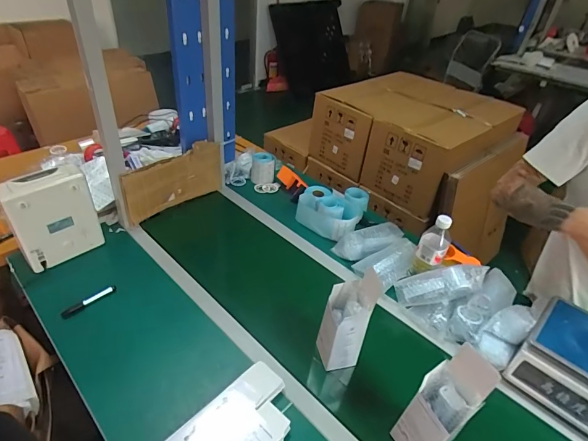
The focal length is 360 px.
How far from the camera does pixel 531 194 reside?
80.2 cm

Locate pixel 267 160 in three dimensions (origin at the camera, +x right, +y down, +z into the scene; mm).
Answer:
(-101, -217, 1316)

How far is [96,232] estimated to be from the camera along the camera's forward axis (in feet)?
3.24

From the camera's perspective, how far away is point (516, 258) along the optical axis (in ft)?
7.15

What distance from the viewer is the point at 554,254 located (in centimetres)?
99.2

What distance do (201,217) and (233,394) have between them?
2.133 feet

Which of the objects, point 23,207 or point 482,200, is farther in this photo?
point 482,200

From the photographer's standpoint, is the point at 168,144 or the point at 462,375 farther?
the point at 168,144

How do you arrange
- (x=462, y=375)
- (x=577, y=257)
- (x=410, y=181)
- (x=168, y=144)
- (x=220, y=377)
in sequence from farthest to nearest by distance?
1. (x=410, y=181)
2. (x=168, y=144)
3. (x=577, y=257)
4. (x=220, y=377)
5. (x=462, y=375)

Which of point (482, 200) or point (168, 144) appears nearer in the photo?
point (168, 144)

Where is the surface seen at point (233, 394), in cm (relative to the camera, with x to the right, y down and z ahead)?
(-12.0, 33.9, 70.0)

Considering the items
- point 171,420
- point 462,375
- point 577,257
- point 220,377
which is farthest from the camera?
point 577,257

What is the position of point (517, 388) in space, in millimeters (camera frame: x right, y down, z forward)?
(461, 347, 784)

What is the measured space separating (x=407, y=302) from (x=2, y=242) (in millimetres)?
1132

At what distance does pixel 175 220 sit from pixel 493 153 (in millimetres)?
1430

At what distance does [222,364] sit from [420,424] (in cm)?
39.4

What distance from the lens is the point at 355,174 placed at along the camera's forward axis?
1931 millimetres

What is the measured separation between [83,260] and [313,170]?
52.93 inches

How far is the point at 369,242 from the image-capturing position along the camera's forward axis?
1.07 m

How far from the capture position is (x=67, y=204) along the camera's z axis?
0.91 meters

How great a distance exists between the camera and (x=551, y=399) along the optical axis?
756mm

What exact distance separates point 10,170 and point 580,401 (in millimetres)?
1862

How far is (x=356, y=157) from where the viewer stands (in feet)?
6.19
